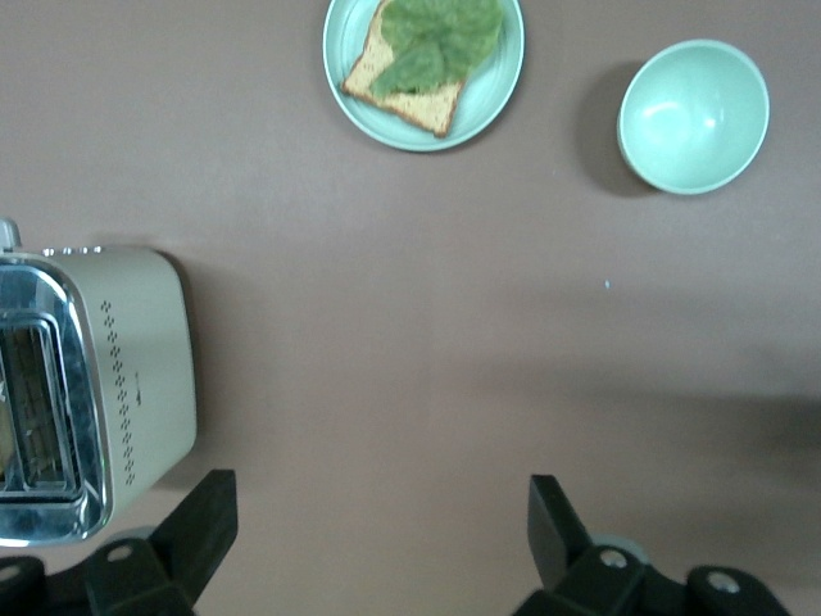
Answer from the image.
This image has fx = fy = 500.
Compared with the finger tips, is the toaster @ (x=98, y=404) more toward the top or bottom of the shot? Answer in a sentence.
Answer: The toaster @ (x=98, y=404) is nearer the top of the shot than the finger tips.
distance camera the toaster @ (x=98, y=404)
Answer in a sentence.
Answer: The toaster @ (x=98, y=404) is at a depth of 40.7 centimetres.
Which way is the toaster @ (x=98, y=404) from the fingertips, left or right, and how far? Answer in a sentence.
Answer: The lateral offset of the toaster @ (x=98, y=404) from the gripper fingertips is 25.1 centimetres left.
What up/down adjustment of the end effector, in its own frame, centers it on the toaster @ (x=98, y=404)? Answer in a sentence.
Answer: The up/down offset of the toaster @ (x=98, y=404) from the tool axis, in the tool frame, is 3.4 centimetres down.
